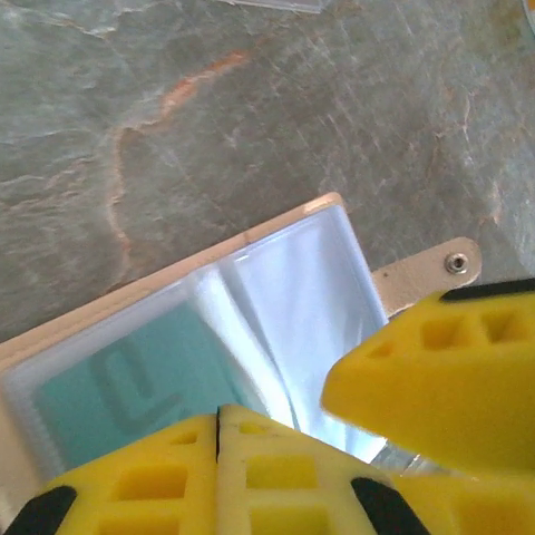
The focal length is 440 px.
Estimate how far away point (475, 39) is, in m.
0.34
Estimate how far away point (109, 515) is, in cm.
5.8
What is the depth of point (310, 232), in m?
0.18
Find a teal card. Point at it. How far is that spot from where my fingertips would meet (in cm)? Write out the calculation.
Where the fingertips would meet: at (225, 430), depth: about 9.4 cm
Teal card: at (169, 372), depth: about 13.0 cm
Forward = object depth - fingertip depth = 13.0 - 9.4 = 3.6 cm
Right of the fingertips: about -1.6 cm
Down from the fingertips: about -0.4 cm
Straight-line distance = sqrt(forward^2 + right^2 + down^2) = sqrt(3.6^2 + (-1.6)^2 + (-0.4)^2) = 4.0 cm
